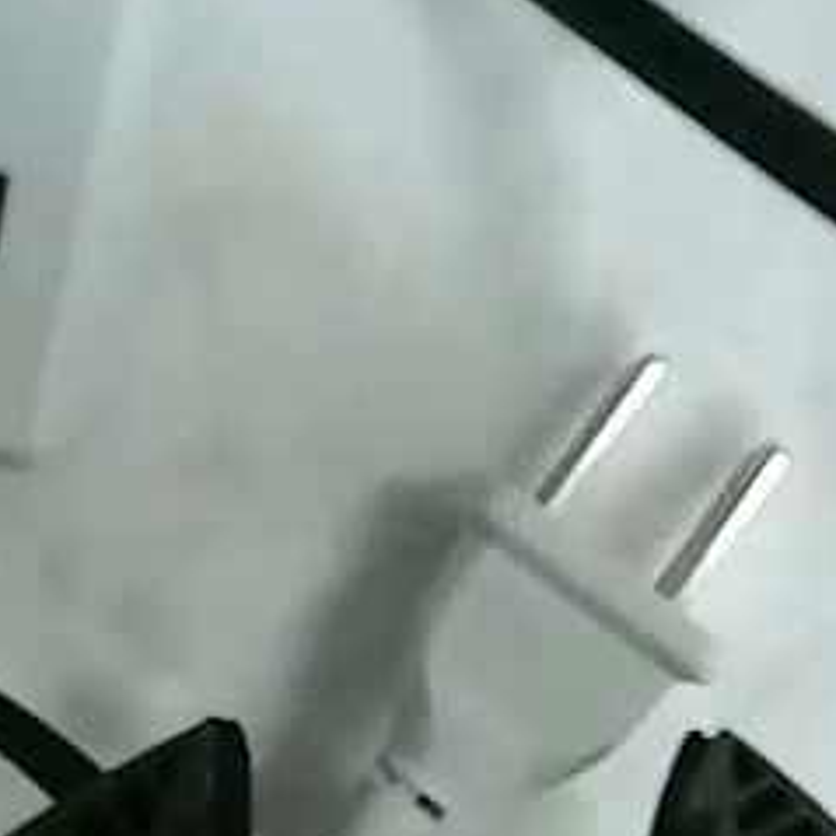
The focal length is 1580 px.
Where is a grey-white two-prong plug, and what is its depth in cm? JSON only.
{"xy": [554, 645], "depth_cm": 13.0}
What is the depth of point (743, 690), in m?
0.138
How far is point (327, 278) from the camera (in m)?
0.134
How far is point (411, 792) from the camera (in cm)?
13.7
